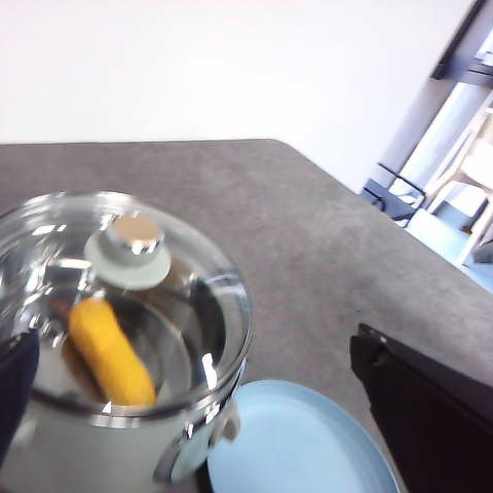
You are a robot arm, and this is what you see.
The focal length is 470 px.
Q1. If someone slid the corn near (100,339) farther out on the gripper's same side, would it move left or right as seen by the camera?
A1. Left.

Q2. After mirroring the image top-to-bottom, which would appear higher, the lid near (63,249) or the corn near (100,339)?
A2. The corn.

